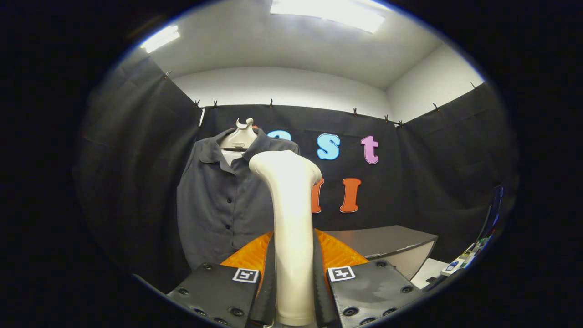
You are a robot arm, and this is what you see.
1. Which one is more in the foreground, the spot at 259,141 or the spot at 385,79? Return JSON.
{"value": "spot at 259,141"}
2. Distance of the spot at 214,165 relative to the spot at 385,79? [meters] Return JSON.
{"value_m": 3.3}
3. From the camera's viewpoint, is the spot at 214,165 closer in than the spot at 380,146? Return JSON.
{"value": true}
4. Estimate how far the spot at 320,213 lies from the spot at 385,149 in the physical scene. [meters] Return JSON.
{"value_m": 1.0}
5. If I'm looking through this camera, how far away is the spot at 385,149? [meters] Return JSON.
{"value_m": 1.3}
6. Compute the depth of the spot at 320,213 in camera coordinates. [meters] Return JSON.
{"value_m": 1.1}
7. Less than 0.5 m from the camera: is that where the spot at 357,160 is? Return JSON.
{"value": false}
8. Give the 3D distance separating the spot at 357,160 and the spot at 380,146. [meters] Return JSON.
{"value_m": 0.3}
